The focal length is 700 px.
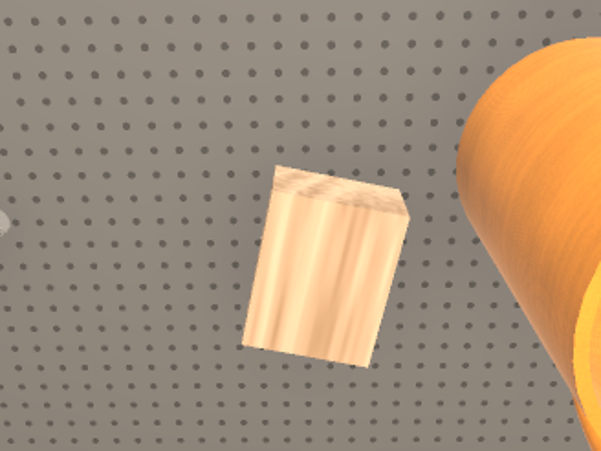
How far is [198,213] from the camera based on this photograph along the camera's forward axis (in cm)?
24.4

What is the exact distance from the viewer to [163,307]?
0.844 feet

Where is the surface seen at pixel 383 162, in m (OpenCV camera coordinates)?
(0.028, -0.021, 0.236)

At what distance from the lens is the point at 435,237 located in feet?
0.808

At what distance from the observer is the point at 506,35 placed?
221mm

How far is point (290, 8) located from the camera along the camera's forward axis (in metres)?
0.218

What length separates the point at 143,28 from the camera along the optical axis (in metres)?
0.221

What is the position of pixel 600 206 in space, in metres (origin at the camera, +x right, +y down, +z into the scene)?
(0.057, -0.004, 0.135)

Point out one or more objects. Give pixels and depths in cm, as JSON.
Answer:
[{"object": "block", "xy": [325, 266], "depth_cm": 22.1}]

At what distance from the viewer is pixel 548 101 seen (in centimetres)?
18.3

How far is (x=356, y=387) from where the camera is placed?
270mm
